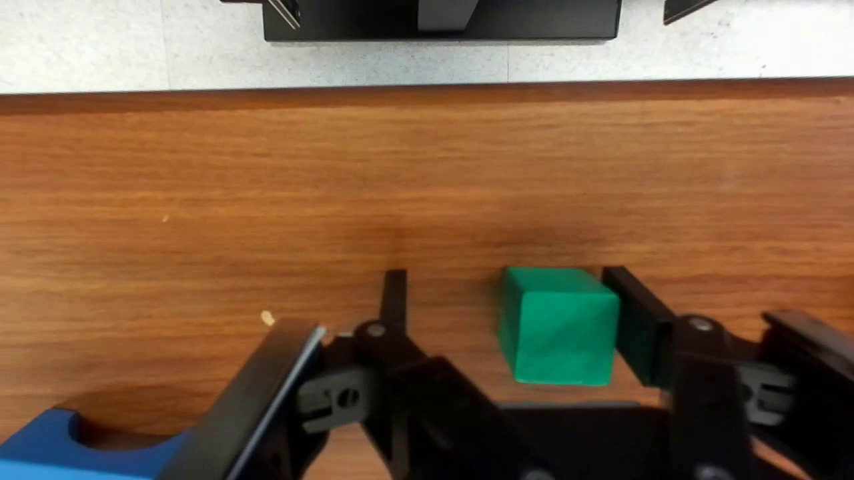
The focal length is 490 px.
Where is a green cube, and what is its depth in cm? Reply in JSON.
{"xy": [558, 305], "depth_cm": 14.9}
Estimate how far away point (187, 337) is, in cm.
17.8
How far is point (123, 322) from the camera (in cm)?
17.6
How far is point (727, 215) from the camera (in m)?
0.174
